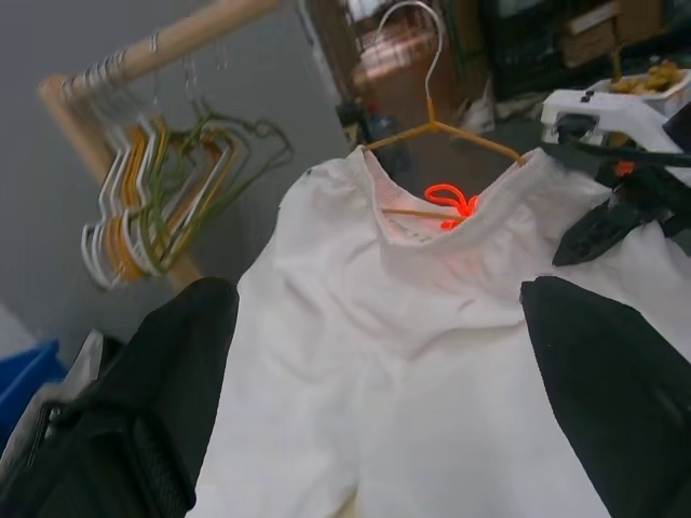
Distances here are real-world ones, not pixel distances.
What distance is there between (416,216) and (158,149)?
0.280 meters

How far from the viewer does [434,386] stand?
0.314 meters

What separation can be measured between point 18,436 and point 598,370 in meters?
0.481

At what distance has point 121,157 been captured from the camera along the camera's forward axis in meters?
0.431

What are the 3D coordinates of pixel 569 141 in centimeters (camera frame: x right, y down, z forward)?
(15.2, -8.1, 28.5)

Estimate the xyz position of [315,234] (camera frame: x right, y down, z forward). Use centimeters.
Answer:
(-2.6, -2.4, 38.3)

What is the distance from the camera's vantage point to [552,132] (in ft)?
0.966

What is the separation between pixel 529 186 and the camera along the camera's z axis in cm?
29.8

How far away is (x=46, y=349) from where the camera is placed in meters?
0.519

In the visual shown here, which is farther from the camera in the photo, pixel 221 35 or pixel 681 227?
pixel 221 35

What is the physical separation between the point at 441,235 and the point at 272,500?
22.7 cm

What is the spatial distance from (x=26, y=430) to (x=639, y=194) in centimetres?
54.0

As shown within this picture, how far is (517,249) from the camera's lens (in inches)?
12.43

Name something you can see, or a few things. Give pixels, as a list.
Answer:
- wire hanger (431,105)

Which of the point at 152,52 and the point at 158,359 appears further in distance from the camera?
the point at 152,52

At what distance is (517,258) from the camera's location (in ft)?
1.039

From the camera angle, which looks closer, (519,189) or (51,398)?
(519,189)

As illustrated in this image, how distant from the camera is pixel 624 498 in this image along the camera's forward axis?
0.066 meters
